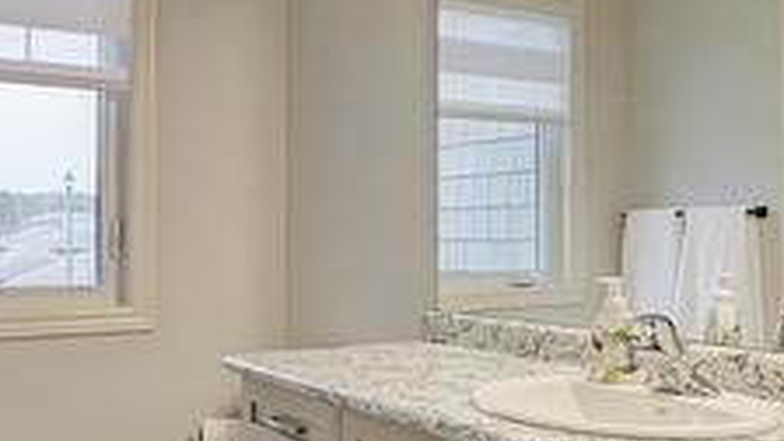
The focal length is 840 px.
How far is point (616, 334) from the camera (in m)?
1.68
